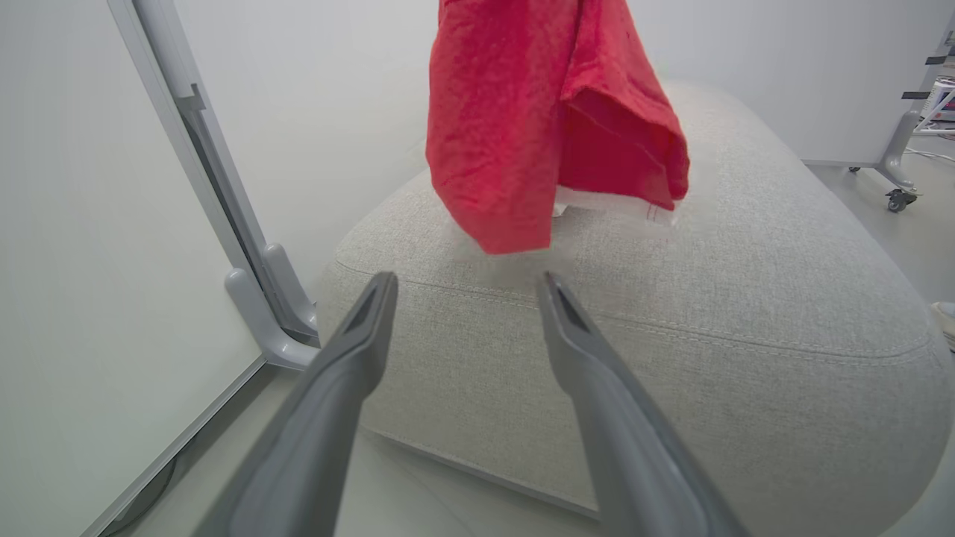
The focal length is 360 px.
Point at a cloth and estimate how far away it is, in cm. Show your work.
Position in the image: (552, 116)
Edge pixels: (428, 126), (679, 126)
Apparent span = 679 - 428 = 251 px
Real span ≈ 13.7 cm
Depth = focal length * real span / apparent span = 360 * 13.7 / 251 = 19.6 cm
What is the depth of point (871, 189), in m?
0.827
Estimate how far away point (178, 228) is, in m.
0.476
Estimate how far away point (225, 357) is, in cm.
56.0
